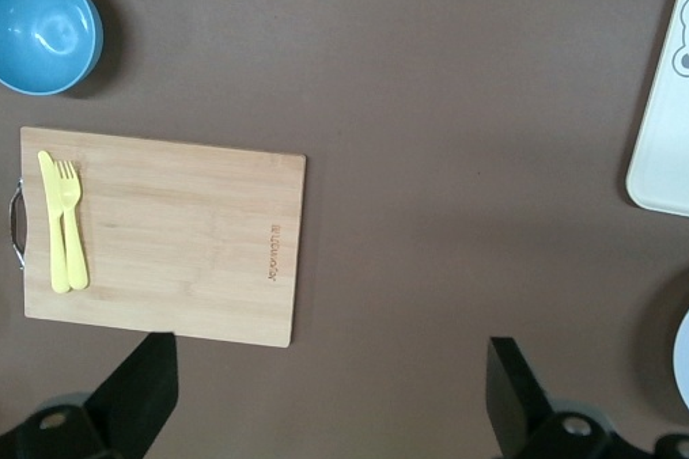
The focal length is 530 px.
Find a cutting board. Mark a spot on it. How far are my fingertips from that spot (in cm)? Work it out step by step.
Where the fingertips would meet: pixel (332, 366), depth ≈ 16.4 cm
Cutting board: pixel (190, 228), depth ≈ 61.6 cm
Forward = object depth - fingertip depth = 61.6 - 16.4 = 45.2 cm
Right of the fingertips ≈ -19.4 cm
Down from the fingertips ≈ 1.0 cm
Total distance = sqrt(forward^2 + right^2 + down^2) = sqrt(45.2^2 + (-19.4)^2 + 1.0^2) = 49.2 cm
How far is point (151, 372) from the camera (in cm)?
13.3
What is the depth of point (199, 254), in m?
0.622
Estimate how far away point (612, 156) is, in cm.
60.5
